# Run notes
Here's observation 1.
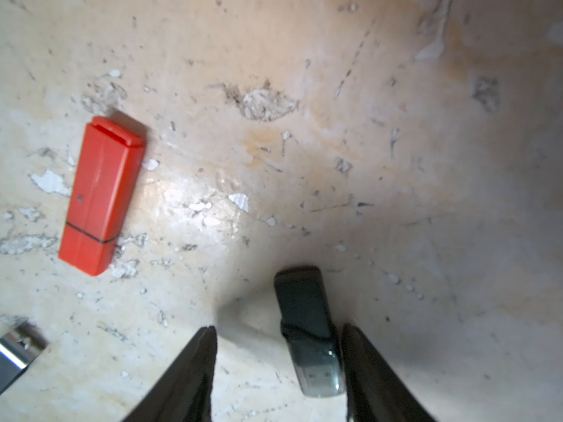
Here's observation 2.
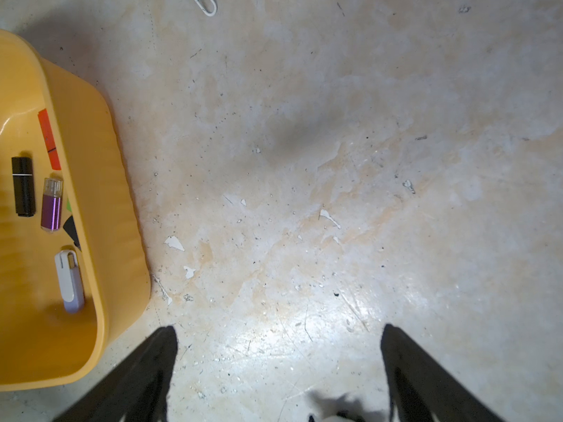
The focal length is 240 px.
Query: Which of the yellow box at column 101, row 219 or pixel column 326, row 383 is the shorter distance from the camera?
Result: the yellow box at column 101, row 219
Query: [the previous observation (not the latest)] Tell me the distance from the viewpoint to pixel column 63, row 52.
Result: 2.8 in
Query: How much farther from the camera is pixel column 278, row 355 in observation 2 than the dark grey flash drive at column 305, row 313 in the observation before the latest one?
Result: 5.0 in
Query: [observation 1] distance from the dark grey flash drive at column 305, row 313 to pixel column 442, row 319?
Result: 2.0 in
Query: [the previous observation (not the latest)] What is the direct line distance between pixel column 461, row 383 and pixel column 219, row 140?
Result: 5.0 in
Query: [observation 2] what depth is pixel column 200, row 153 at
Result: 8.1 in
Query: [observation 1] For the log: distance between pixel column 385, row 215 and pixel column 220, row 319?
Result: 2.9 in
